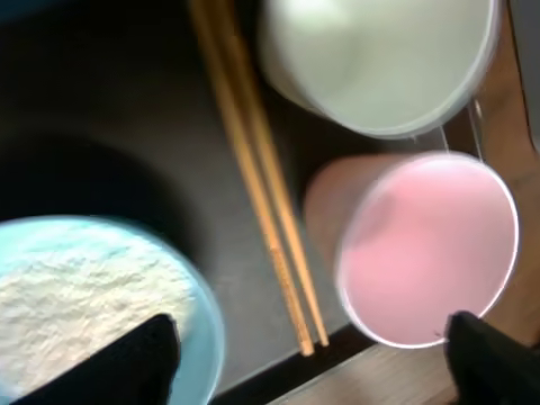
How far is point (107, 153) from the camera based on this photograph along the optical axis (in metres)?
0.181

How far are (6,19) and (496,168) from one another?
270 millimetres

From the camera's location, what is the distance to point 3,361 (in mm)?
183

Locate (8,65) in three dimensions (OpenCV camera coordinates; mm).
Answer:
(-111, -58, 167)

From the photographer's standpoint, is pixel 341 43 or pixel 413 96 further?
pixel 341 43

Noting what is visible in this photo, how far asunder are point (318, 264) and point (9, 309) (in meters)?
0.153

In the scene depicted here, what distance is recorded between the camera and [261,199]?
20.0cm

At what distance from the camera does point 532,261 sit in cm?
24.7

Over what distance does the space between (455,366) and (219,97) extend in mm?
153

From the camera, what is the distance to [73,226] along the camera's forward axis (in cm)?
17.9

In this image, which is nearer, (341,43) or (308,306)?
(341,43)

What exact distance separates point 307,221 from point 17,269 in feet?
0.451

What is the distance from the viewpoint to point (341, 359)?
222 millimetres

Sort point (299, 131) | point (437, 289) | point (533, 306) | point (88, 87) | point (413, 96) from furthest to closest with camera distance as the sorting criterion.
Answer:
point (533, 306) > point (299, 131) > point (88, 87) > point (437, 289) > point (413, 96)

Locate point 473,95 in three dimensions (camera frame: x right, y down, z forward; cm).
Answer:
(12.3, -6.5, 21.0)

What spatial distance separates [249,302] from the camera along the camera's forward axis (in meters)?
0.212

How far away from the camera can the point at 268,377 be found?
22.2 centimetres

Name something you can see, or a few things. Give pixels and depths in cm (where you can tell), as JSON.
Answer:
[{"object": "wooden chopsticks", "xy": [261, 192], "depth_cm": 19.9}, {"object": "white cup", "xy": [379, 56]}, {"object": "pink-lined cup", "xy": [430, 248]}]
